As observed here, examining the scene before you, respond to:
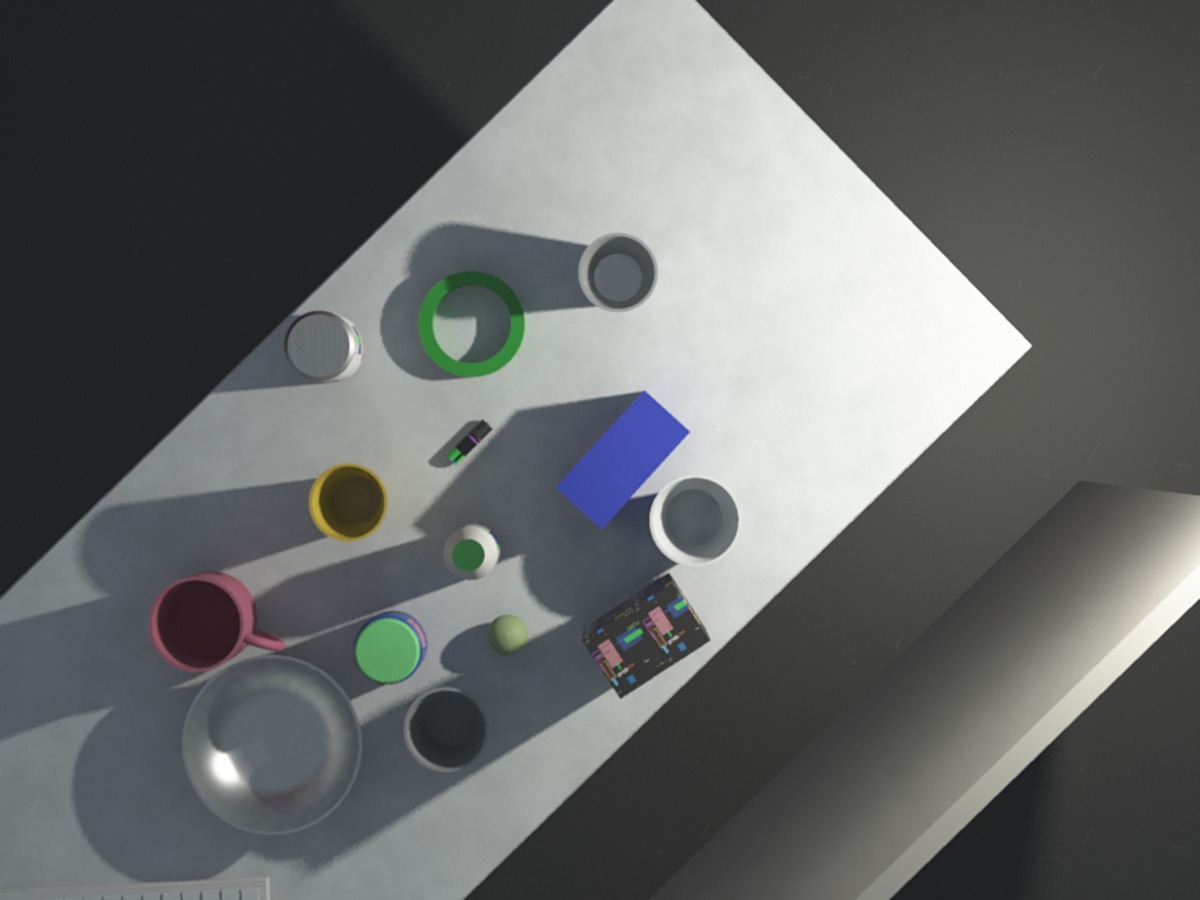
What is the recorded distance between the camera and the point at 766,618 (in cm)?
380.3

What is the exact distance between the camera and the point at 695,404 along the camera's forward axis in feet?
10.06

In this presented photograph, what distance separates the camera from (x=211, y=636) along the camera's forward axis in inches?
120.69

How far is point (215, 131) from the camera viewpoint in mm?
3800

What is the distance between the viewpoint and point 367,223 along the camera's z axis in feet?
12.47

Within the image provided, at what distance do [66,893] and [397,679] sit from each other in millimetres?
399

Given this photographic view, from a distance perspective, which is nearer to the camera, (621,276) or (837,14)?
(621,276)

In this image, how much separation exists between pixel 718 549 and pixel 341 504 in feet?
1.21

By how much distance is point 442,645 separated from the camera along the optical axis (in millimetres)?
3069

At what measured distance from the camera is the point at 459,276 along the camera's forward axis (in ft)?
9.98

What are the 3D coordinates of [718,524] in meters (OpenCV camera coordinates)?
(0.115, 0.072, 3.063)

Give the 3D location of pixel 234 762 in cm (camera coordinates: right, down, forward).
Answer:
(-35.4, 30.2, 306.5)

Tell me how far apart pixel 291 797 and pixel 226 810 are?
0.217 feet

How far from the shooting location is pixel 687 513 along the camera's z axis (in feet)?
10.05

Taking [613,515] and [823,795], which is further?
[823,795]

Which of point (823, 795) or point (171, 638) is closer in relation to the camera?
point (171, 638)

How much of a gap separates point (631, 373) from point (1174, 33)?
1070 mm
